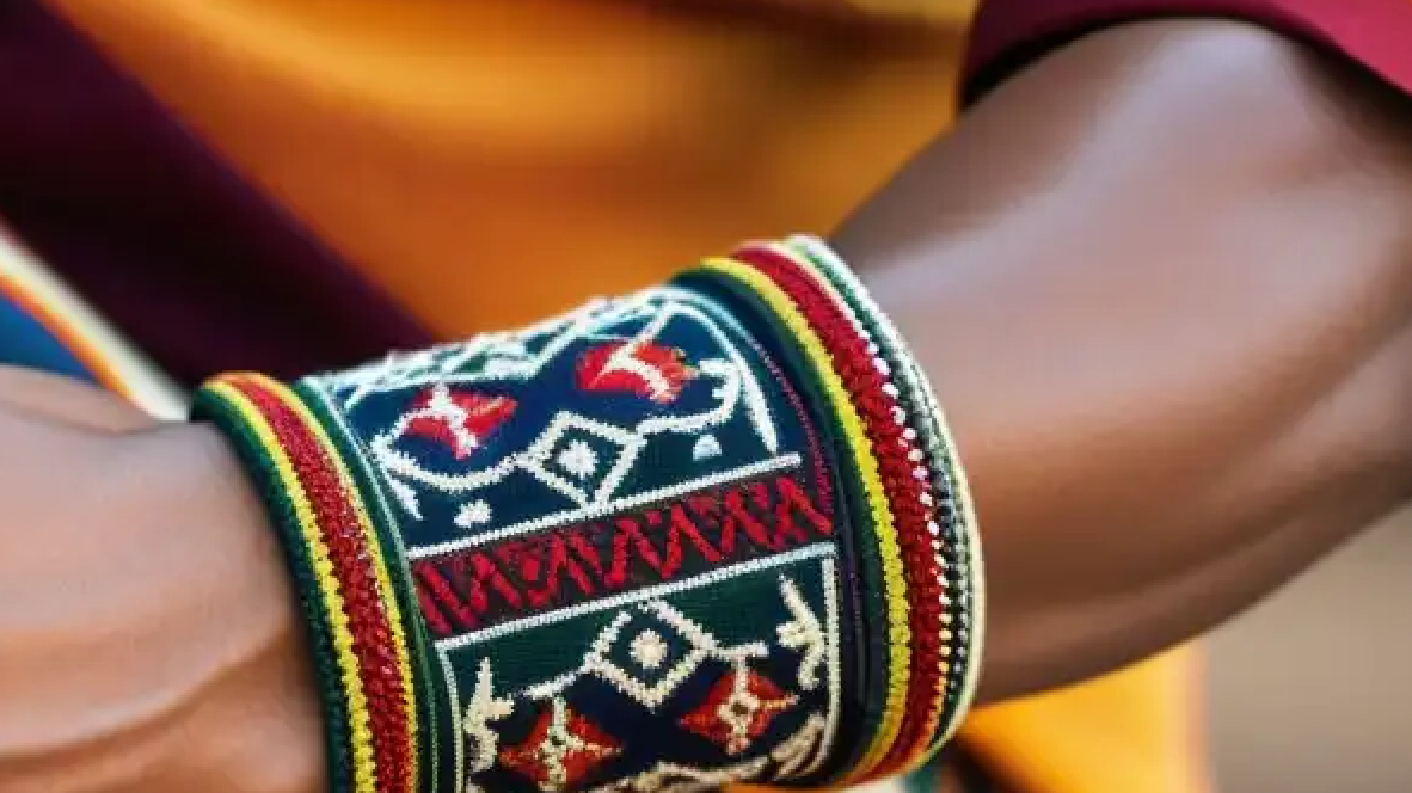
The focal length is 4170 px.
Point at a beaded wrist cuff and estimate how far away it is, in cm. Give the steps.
Pixel: (624, 555)
Endpoints: (309, 615), (961, 498)
Size in the image = √((961 − 309)² + (615 − 498)²) = 662 px
True size ≈ 9.5 cm
Depth = focal length × true size / size in the image = 4170 × 9.5 / 662 = 59.8 cm
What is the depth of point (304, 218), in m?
0.689
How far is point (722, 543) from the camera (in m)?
0.593
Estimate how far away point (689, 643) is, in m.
0.595
